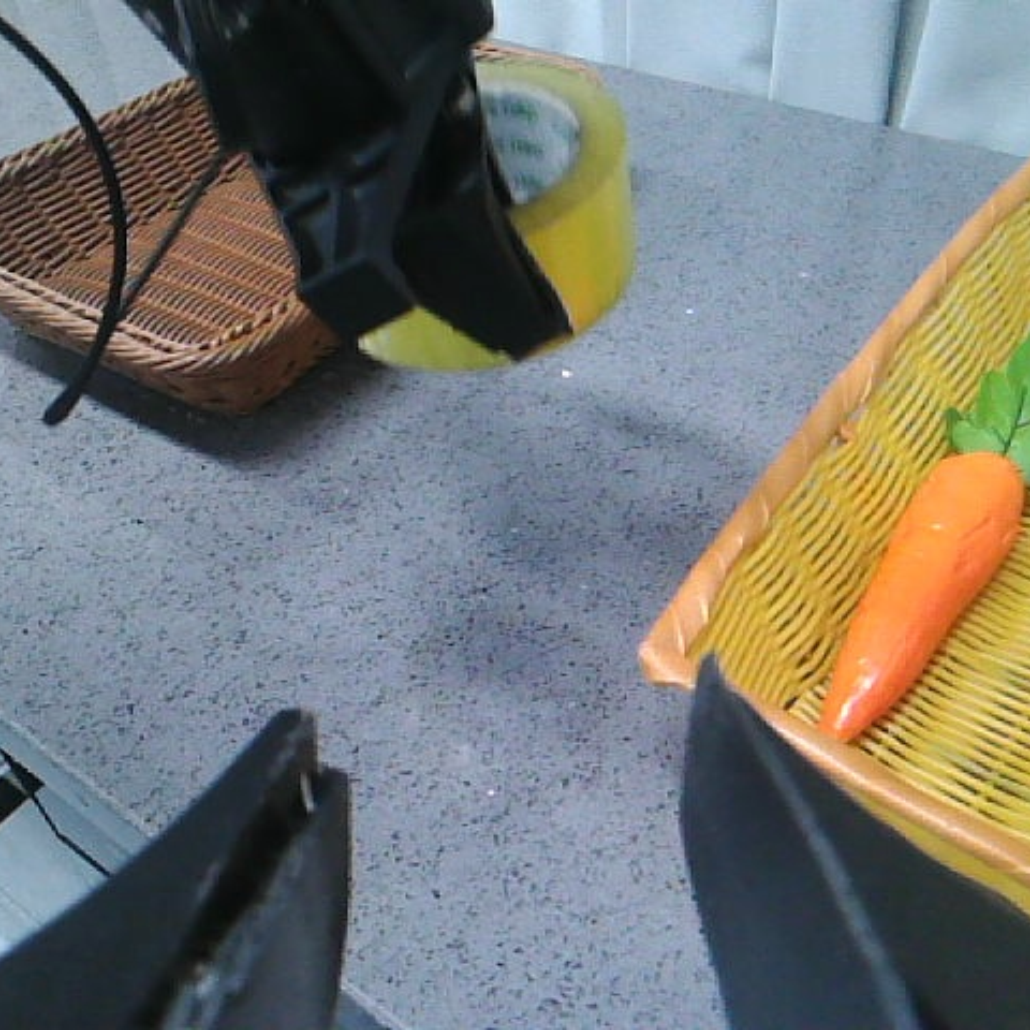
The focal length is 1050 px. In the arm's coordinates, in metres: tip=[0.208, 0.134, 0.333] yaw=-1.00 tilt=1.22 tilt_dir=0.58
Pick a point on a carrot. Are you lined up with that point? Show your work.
Carrot: pixel (923, 567)
Going straight down, the gripper lands: below the picture
Gap right in the picture ~ 0.140 m
Gap up in the picture ~ 0.198 m
Picture right, in the arm's axes = (cos(yaw), sin(yaw)) = (cos(-1.00), sin(-1.00)) = (0.540, -0.841)
Picture up, in the arm's axes = (-sin(yaw), cos(yaw)) = (0.841, 0.540)
Move = gap right * picture right + gap up * picture up = 0.140 * (0.540, -0.841) + 0.198 * (0.841, 0.540) = (0.242, -0.011) m
Goal = tip + move = (0.208, 0.134) + (0.242, -0.011) = (0.450, 0.123) m
Distance to move = sqrt(0.242**2 + (-0.011)**2) = 0.242 m
Lined up (within 0.02 m)? 0.242 >= 0.02, so no
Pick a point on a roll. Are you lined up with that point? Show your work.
Roll: pixel (526, 204)
Going straight down, the gripper lands: below the picture
Gap right in the picture ~ 0.007 m
Gap up in the picture ~ 0.232 m
Picture right, in the arm's axes = (cos(yaw), sin(yaw)) = (cos(-1.00), sin(-1.00)) = (0.540, -0.841)
Picture up, in the arm's axes = (-sin(yaw), cos(yaw)) = (0.841, 0.540)
Move = gap right * picture right + gap up * picture up = 0.007 * (0.540, -0.841) + 0.232 * (0.841, 0.540) = (0.199, 0.119) m
Goal = tip + move = (0.208, 0.134) + (0.199, 0.119) = (0.407, 0.253) m
Distance to move = sqrt(0.199**2 + 0.119**2) = 0.232 m
Lined up (within 0.02 m)? 0.232 >= 0.02, so no
